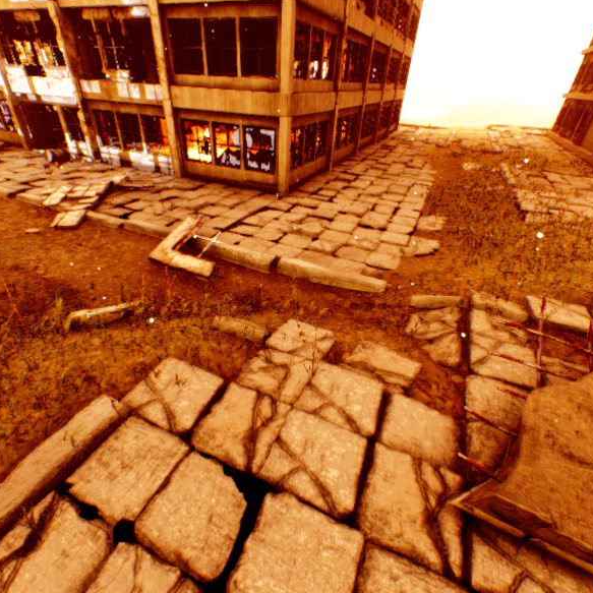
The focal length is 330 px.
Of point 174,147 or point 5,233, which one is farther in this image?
point 174,147

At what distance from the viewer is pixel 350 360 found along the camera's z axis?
4.31m

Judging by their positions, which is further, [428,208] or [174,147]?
[174,147]

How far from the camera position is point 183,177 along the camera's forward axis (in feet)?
46.4

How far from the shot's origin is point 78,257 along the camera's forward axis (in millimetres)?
7705

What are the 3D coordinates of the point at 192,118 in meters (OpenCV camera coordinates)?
(-4.06, -6.93, 12.66)

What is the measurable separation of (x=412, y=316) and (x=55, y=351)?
5.50 meters

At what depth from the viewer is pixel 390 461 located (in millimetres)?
3095

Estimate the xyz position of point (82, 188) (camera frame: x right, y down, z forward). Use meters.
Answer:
(-7.57, -3.81, 11.38)

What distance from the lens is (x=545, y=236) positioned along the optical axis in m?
8.27

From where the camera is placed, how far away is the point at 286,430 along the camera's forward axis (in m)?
3.29

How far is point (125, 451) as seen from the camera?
9.83 ft

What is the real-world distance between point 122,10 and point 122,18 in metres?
0.24

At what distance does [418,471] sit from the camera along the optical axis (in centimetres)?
304

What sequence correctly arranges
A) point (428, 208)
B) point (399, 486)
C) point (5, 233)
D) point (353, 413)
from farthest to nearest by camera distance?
point (428, 208) > point (5, 233) > point (353, 413) > point (399, 486)

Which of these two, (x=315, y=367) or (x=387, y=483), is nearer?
(x=387, y=483)

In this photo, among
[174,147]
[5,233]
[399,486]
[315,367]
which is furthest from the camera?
[174,147]

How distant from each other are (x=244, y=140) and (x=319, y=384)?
36.7ft

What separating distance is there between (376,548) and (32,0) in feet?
67.3

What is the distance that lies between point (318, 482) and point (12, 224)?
37.0 feet

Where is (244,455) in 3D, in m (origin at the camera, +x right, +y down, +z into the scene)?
(-0.49, 1.49, 3.03)

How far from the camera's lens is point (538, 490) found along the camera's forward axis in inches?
99.0

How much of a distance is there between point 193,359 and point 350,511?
7.49 ft
